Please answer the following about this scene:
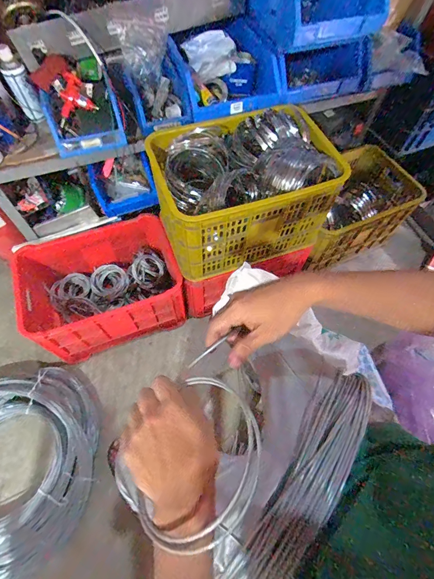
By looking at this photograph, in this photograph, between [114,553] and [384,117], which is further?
[384,117]

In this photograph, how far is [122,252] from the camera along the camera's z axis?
129.6 centimetres

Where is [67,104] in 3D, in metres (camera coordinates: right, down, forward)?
(-0.445, -0.551, 0.896)

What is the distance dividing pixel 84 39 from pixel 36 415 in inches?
48.61

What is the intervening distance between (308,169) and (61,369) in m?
1.119

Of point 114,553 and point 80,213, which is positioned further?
point 80,213

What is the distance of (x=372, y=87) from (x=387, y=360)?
3.194ft

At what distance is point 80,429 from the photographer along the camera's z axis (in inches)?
41.10

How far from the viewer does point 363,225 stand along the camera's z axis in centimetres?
120.1

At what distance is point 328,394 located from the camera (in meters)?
0.534

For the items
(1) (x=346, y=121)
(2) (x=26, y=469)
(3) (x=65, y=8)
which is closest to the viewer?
(3) (x=65, y=8)

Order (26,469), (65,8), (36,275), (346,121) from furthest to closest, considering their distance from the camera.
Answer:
1. (346,121)
2. (36,275)
3. (26,469)
4. (65,8)

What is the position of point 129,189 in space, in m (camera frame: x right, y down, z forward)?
(-0.315, -0.363, 1.090)

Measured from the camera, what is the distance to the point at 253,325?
365 mm

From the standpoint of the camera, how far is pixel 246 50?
40.06 inches

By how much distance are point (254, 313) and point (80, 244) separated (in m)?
1.061

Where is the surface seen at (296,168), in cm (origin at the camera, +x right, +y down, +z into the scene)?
(21.8, -33.2, 82.9)

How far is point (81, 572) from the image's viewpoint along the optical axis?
2.959 feet

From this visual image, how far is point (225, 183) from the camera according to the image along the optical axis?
3.047ft

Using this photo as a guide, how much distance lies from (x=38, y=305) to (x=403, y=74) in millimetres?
1552

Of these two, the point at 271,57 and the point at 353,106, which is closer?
the point at 271,57

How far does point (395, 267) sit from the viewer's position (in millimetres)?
1490

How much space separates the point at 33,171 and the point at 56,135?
0.611ft
